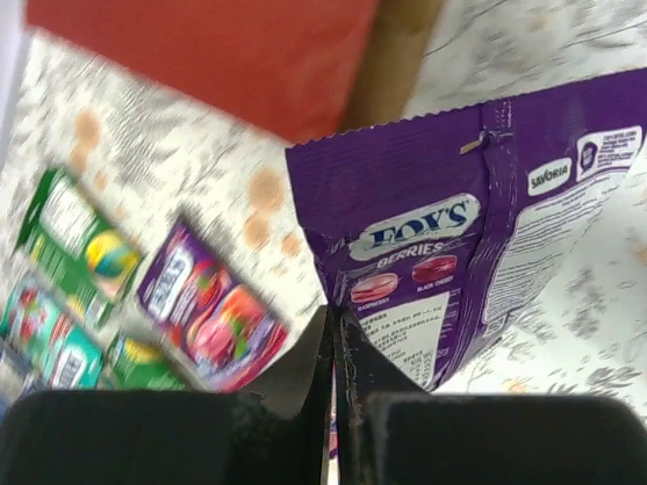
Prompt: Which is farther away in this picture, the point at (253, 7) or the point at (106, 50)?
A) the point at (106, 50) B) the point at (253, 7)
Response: A

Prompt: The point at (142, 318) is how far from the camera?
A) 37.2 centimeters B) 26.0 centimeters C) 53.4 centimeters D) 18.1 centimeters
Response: C

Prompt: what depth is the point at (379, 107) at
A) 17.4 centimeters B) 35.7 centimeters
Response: B

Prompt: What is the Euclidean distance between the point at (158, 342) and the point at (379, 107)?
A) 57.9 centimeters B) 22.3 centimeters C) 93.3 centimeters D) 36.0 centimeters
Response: D

